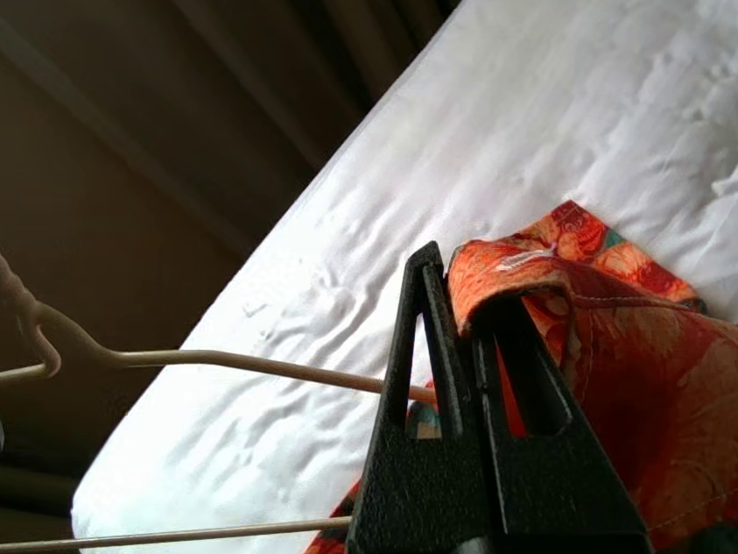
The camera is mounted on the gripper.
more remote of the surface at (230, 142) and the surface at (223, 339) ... the surface at (230, 142)
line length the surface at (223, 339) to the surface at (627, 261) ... 45.0 centimeters
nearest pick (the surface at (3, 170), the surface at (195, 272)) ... the surface at (3, 170)
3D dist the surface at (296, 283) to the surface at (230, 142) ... 103.7 centimeters
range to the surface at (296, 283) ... 66.8 centimeters
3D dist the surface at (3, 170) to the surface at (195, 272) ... 53.7 centimeters
